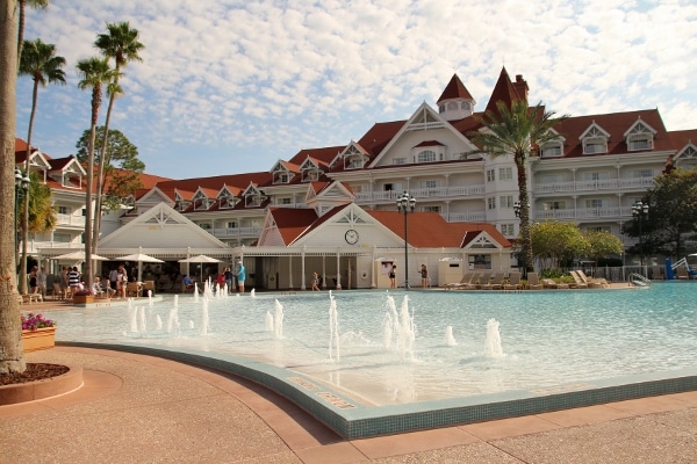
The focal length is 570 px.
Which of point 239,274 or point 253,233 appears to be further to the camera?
point 253,233

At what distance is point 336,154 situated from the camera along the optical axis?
6394 cm

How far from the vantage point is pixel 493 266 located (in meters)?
40.2

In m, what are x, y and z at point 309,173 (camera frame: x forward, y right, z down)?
(60.50, -4.11, -6.19)

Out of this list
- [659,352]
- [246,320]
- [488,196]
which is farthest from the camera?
[488,196]

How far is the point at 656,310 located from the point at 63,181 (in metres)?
49.8

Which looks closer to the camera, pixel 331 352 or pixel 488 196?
pixel 331 352

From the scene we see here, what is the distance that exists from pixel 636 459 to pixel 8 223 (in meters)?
7.39

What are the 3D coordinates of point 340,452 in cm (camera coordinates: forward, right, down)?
(493, -6, 190)

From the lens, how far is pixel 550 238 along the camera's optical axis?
3906 cm

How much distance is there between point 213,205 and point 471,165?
92.7 ft

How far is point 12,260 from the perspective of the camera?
23.9 ft

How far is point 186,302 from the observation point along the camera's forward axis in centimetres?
2731

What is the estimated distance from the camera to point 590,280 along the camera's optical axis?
1331 inches

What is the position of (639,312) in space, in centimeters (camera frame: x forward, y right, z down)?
(1875, 952, 264)

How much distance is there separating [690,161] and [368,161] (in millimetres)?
30158

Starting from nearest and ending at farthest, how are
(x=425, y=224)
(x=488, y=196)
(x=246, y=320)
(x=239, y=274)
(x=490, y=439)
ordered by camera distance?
(x=490, y=439) → (x=246, y=320) → (x=239, y=274) → (x=425, y=224) → (x=488, y=196)

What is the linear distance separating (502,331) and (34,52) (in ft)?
100

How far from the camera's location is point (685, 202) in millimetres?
45656

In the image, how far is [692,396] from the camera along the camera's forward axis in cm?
658

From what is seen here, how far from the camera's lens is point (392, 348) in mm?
11562

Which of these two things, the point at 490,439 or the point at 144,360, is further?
the point at 144,360

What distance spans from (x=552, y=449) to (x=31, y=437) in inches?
186
